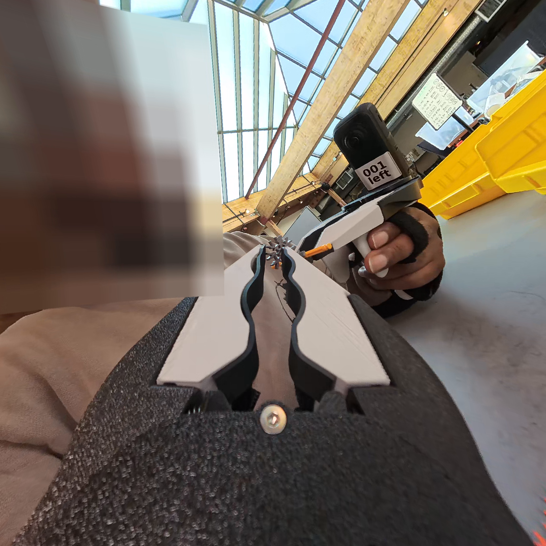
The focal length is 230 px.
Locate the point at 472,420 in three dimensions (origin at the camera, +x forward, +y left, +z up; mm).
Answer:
(140, -122, -90)

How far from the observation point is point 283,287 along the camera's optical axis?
0.377 m

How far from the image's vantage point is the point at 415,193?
18.5 cm

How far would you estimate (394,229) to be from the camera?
0.601 ft

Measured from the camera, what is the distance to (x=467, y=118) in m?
1.994

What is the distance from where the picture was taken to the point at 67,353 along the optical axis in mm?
238

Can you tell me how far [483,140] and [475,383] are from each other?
1.060 feet

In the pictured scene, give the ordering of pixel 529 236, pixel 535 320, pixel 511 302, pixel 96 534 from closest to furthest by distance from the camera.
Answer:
1. pixel 96 534
2. pixel 535 320
3. pixel 511 302
4. pixel 529 236

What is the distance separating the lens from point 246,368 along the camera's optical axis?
7.2 cm

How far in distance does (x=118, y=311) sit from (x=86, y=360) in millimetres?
60

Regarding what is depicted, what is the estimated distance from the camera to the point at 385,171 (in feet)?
0.804

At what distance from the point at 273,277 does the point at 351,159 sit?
0.668ft

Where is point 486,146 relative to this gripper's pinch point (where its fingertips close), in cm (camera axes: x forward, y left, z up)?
(15.1, -28.2, 15.4)

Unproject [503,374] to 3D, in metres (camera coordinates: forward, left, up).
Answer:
(0.147, -0.148, -0.065)

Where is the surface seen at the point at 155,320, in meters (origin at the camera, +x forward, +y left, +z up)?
(0.276, 0.141, -0.057)

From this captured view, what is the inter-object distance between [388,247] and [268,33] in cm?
676.4

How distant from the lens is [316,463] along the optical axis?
0.148 feet

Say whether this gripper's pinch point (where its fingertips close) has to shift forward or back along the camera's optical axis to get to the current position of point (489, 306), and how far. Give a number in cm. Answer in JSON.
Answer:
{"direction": "forward", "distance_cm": 5.4}

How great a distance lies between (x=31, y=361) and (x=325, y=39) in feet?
19.522

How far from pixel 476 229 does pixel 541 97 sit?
16.6cm

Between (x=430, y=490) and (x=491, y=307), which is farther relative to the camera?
(x=491, y=307)

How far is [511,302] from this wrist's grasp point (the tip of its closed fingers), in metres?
0.205

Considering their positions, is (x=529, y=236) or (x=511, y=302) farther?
(x=529, y=236)

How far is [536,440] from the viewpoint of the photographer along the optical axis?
0.362 feet

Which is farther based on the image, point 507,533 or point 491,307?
point 491,307

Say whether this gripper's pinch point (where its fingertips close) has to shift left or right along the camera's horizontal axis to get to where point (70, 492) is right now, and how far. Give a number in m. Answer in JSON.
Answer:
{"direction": "left", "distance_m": 0.039}

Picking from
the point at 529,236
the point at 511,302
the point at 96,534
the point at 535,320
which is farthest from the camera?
the point at 529,236
